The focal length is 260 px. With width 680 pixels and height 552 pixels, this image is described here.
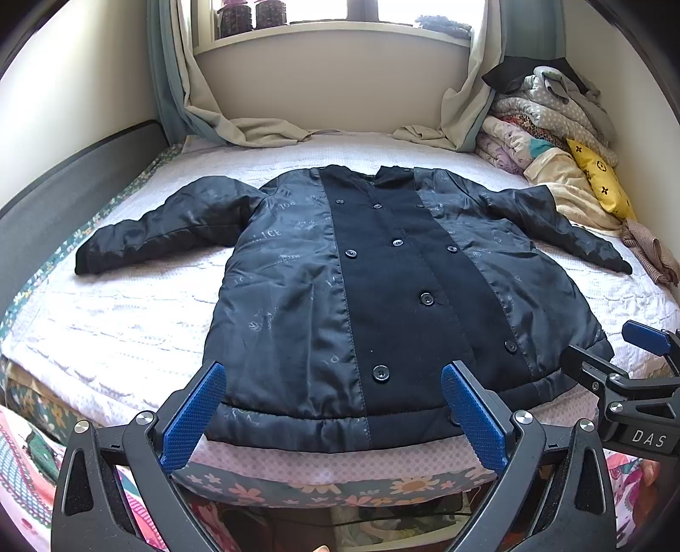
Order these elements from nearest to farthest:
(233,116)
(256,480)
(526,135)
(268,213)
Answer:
(256,480) < (268,213) < (526,135) < (233,116)

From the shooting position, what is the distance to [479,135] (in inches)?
31.19

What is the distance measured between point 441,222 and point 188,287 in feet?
1.304

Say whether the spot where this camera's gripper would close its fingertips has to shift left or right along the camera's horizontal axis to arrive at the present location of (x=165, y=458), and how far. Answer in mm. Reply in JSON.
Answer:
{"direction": "left", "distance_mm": 50}

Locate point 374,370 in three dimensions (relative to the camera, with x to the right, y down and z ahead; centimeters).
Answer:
(3.5, 6.8, 20.7)

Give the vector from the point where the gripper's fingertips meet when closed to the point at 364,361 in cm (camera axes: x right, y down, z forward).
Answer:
(2.7, 2.7, 8.3)

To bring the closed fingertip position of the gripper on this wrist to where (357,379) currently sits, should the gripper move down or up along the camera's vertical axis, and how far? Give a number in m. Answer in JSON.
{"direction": "down", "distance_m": 0.040}

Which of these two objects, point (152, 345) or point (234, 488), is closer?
point (234, 488)

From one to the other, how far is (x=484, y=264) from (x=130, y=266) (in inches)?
21.69

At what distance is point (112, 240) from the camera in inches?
13.74

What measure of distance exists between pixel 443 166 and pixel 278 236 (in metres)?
0.612

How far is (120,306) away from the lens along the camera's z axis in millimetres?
286

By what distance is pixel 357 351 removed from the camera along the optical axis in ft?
0.724

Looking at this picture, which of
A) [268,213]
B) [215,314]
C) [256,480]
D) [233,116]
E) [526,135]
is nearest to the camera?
[256,480]

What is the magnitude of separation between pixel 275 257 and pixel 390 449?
0.762ft

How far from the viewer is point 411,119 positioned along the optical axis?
0.935 m

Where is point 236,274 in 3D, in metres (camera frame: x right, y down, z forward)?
(-0.106, -0.015, 0.275)

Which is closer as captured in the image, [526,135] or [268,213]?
[268,213]

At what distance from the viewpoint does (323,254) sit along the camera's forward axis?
0.315m

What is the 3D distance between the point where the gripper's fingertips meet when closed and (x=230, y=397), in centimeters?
10.5

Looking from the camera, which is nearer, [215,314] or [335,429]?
[335,429]

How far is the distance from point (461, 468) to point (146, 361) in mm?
323

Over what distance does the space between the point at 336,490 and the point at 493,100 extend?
1.225 metres

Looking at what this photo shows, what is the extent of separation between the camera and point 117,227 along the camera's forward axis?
0.376 meters

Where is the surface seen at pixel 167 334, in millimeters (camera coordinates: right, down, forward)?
(-190, 54, 253)

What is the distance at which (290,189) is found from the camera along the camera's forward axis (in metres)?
0.472

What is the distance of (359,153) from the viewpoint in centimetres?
75.3
